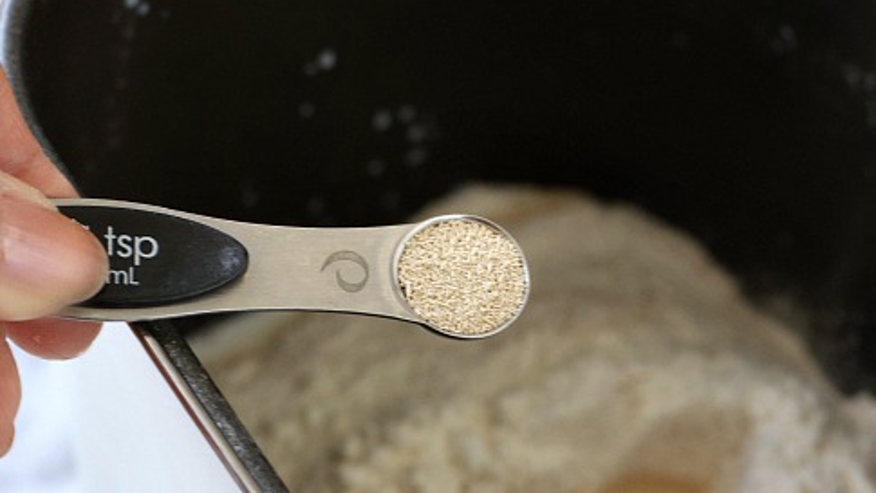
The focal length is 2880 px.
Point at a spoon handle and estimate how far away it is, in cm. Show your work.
Pixel: (246, 264)
Edges: (55, 203), (524, 279)
Size in the image = sqrt((524 - 55)^2 + (279 - 203)^2) = 475 px
Physical size: about 7.4 cm
Distance from the camera = focal length * physical size / size in the image = 2880 * 7.4 / 475 = 44.9 cm
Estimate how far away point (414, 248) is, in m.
0.45
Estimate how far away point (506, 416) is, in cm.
58.5
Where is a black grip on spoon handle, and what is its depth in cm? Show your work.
Pixel: (156, 253)
Edges: (56, 206), (242, 273)
Size in the image = sqrt((242 - 56)^2 + (273 - 206)^2) = 198 px
Physical size: about 3.1 cm
Distance from the camera = focal length * physical size / size in the image = 2880 * 3.1 / 198 = 45.1 cm
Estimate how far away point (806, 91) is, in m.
0.57
